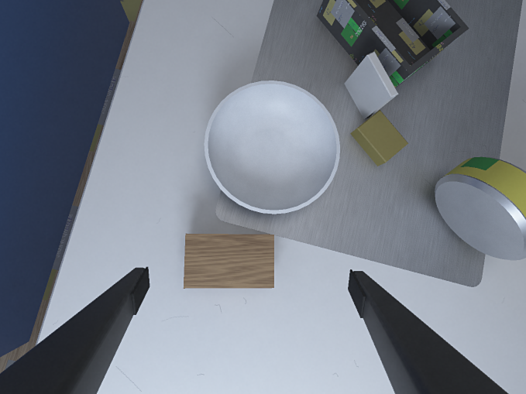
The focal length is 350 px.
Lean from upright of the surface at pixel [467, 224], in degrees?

0

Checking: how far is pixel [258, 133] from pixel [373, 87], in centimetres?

11

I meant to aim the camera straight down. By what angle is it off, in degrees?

9

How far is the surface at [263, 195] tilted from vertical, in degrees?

54

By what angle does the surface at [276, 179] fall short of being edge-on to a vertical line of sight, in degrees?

90

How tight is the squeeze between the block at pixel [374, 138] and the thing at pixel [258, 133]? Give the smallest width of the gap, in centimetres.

3

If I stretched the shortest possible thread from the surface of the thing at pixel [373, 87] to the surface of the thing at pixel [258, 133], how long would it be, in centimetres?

4

